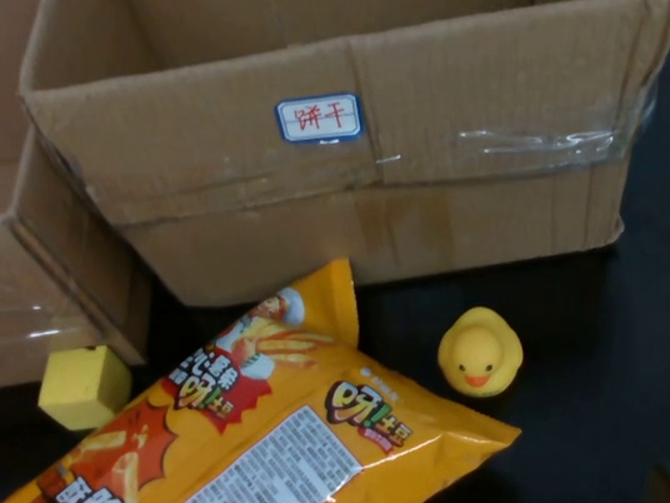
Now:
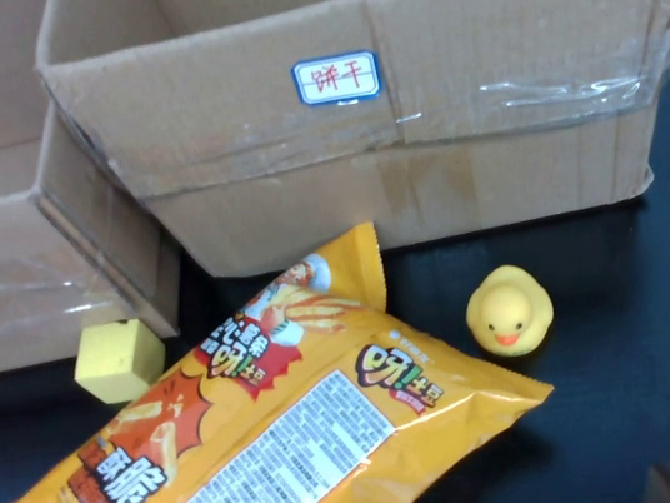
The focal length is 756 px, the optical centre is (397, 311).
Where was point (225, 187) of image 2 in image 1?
[202, 218]
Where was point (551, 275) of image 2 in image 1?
[522, 319]
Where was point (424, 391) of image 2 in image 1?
[392, 430]
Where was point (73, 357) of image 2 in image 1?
[38, 382]
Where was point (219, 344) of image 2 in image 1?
[187, 375]
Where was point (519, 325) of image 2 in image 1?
[489, 367]
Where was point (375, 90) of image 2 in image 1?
[356, 131]
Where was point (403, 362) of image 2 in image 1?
[372, 400]
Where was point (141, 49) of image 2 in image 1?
[126, 80]
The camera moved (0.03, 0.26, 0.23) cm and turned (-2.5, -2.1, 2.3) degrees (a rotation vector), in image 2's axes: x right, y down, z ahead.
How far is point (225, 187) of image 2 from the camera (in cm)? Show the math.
Match in image 1: (202, 218)
Lens distortion: small
Corrected for the turn = (202, 218) rotated by (2.5, 2.1, -2.3) degrees = (226, 193)
Shift in y = 193 - 187 = 6 px, too small to triangulate
Depth ≈ 40.6 cm
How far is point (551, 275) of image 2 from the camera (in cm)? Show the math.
Match in image 1: (522, 319)
Lens distortion: small
Corrected for the turn = (522, 319) rotated by (2.5, 2.1, -2.3) degrees = (550, 280)
Shift in y = 280 - 275 = 5 px, too small to triangulate
Depth ≈ 45.1 cm
